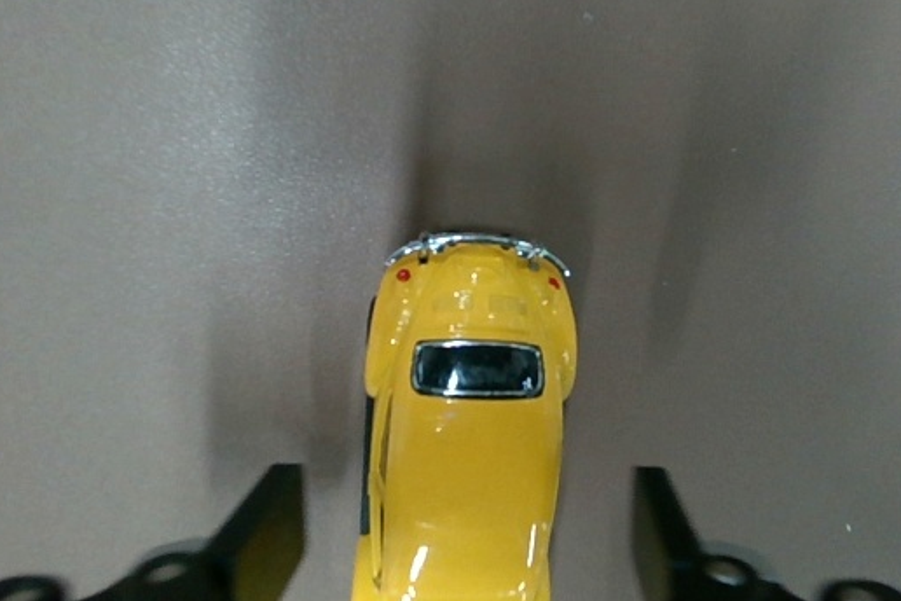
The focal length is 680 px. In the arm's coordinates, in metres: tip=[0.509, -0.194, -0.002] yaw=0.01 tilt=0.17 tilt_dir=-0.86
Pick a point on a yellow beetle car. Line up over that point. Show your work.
Yellow beetle car: pixel (467, 456)
Spot straight below the gripper: (469, 490)
Error right in the picture ≈ -0.001 m
Error up in the picture ≈ 0.029 m
Picture right, in the arm's axes = (cos(yaw), sin(yaw)) = (cos(0.01), sin(0.01)) = (1.000, 0.010)
Picture up, in the arm's axes = (-sin(yaw), cos(yaw)) = (-0.010, 1.000)
Move = error right · picture right + error up · picture up = -0.001 · (1.000, 0.010) + 0.029 · (-0.010, 1.000) = (-0.001, 0.029) m
New position = tip + move = (0.509, -0.194) + (-0.001, 0.029) = (0.508, -0.165) m
Distance to move = √((-0.001)² + 0.029²) = 0.029 m
Lined up already (within 0.02 m)? 0.029 ≥ 0.02, so no
